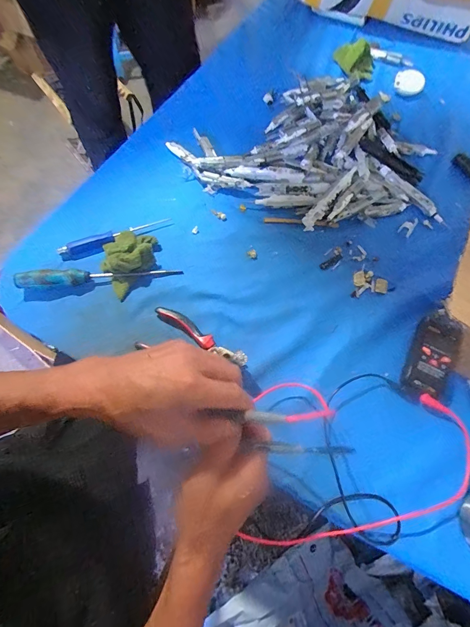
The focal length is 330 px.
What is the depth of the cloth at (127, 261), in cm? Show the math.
Edge pixels: (112, 285), (157, 240)
Actual span ≈ 10.4 cm
Apparent span = sqrt((157 - 112)^2 + (285 - 240)^2) = 64 px
Depth = focal length * actual span / apparent span = 330 * 10.4 / 64 = 53.6 cm
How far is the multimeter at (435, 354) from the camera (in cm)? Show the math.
Edge pixels: (443, 309), (416, 399)
Actual span ≈ 13.7 cm
Apparent span = sqrt((443 - 416)^2 + (399 - 309)^2) = 94 px
Depth = focal length * actual span / apparent span = 330 * 13.7 / 94 = 48.1 cm
